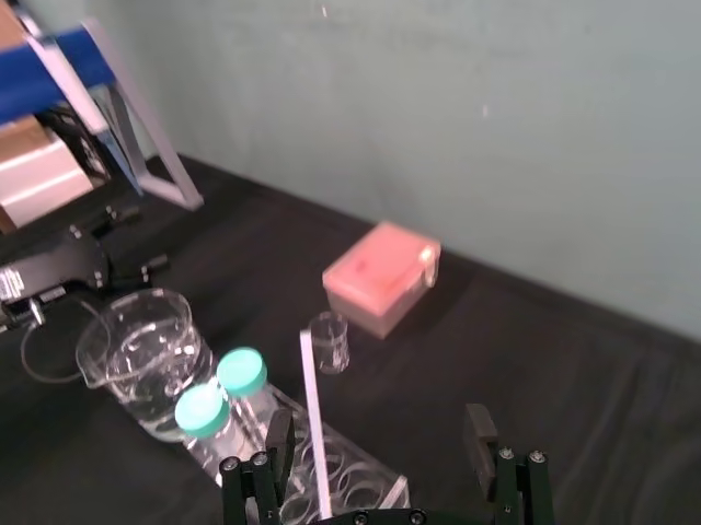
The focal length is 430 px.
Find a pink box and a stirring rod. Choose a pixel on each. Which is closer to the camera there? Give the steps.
Pink box: at (374, 284), depth ≈ 45.8 cm
Stirring rod: at (305, 338), depth ≈ 26.8 cm
Compare the depths: 26.8 < 45.8
Closer: stirring rod
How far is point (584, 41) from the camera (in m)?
0.56
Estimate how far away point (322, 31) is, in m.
0.80
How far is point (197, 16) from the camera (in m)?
0.98
